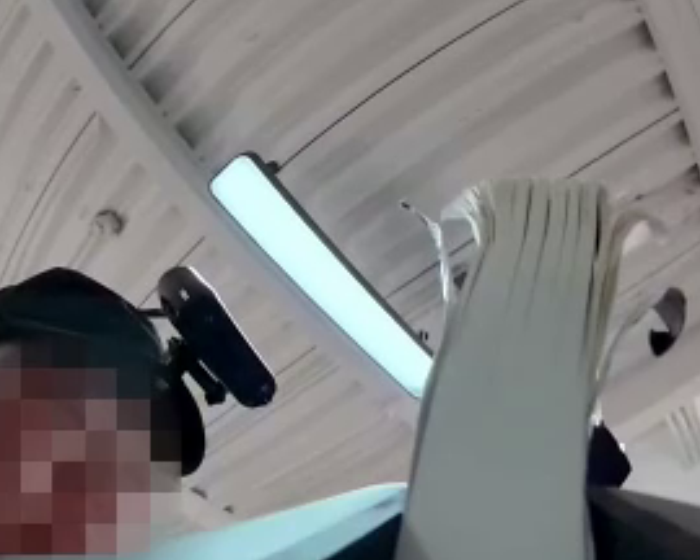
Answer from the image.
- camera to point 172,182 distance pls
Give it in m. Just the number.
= 1.80
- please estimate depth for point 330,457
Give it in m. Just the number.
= 2.26
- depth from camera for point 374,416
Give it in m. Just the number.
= 2.20
